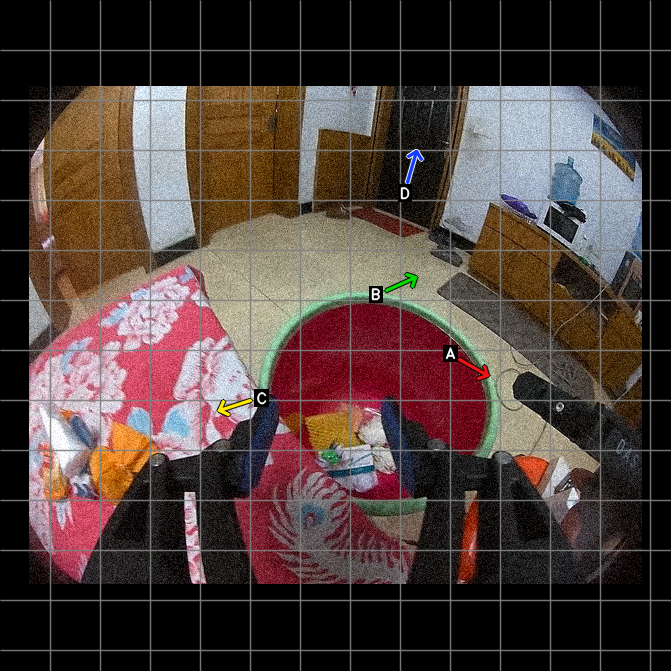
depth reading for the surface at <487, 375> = 21.0 cm
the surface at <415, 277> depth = 138.9 cm
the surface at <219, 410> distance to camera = 16.1 cm
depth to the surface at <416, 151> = 171.5 cm
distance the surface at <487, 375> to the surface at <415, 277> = 130.4 cm
